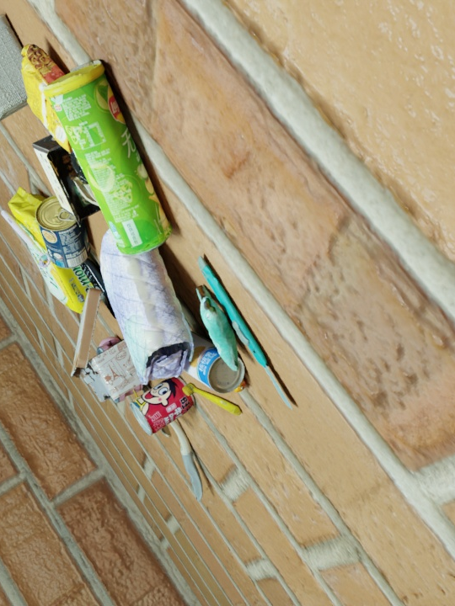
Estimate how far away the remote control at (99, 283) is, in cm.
139.3
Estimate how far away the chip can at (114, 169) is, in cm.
88.9
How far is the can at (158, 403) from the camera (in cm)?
130.3
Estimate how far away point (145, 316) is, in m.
0.971
